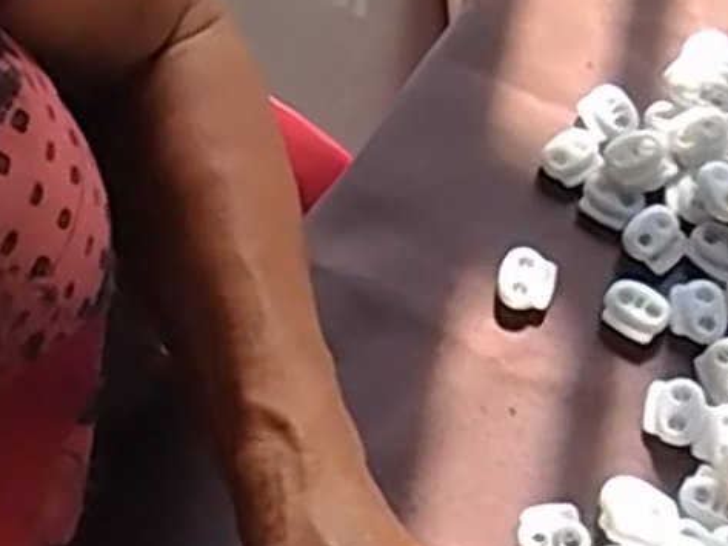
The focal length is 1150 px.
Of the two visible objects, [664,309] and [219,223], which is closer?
[219,223]

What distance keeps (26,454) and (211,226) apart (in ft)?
0.272

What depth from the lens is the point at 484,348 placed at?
1.341ft

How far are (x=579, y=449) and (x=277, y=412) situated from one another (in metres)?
0.141

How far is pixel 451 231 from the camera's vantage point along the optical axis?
1.381 feet

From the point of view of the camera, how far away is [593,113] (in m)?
0.437

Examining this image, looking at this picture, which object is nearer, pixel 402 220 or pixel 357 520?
pixel 357 520

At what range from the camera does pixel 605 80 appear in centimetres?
44.7

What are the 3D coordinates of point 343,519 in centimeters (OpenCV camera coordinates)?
(-0.5, 5.7, 27.4)

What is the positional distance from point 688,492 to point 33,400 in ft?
0.711

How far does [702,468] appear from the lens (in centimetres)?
38.9

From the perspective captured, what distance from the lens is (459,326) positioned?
412 millimetres

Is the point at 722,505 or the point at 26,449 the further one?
the point at 722,505

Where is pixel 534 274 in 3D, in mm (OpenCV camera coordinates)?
(60, 0, 412)

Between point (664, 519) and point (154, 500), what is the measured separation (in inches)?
6.48

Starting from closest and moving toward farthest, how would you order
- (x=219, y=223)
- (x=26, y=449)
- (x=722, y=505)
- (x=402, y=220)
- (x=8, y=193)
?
(x=8, y=193)
(x=26, y=449)
(x=219, y=223)
(x=722, y=505)
(x=402, y=220)

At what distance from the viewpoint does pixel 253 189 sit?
0.349 metres

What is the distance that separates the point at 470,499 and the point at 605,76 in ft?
0.566

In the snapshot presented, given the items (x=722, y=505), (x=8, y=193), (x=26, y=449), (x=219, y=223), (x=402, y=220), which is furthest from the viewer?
(x=402, y=220)

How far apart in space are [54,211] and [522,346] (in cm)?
19.3

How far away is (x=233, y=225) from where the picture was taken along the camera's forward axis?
335 millimetres

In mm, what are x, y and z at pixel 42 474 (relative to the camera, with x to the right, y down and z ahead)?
(-86, 54, 309)

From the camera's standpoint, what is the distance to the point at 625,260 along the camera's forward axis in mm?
418
